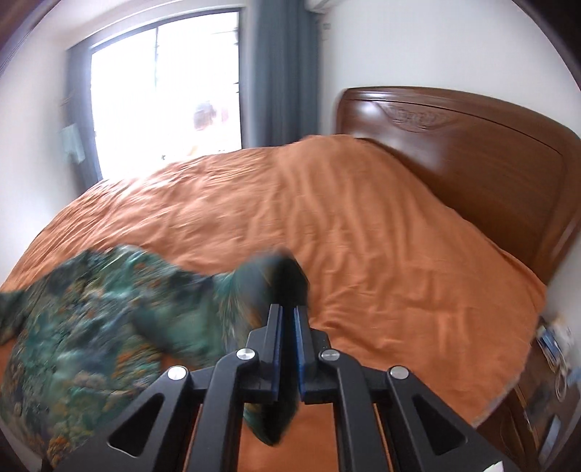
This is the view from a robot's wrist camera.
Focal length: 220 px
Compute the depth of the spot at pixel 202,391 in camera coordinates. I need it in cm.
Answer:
6.1 cm, roughly.
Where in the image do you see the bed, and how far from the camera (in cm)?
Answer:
363,225, 56.5 cm
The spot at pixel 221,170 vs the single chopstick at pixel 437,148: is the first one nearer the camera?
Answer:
I don't see any single chopstick in this image.
